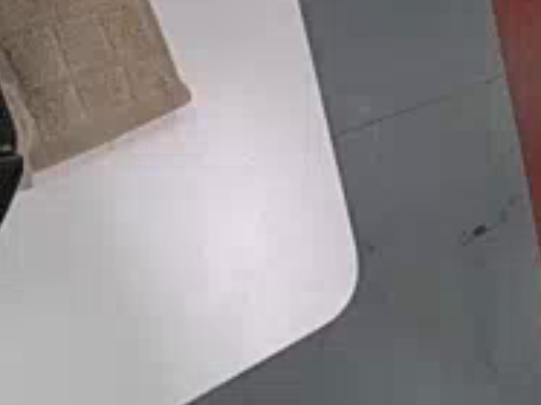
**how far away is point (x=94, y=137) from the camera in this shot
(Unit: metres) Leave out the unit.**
0.33

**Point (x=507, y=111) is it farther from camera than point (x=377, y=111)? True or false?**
true

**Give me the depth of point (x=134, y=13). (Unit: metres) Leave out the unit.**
0.34

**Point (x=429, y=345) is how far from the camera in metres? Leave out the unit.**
1.81

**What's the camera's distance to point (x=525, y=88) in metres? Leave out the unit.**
2.10

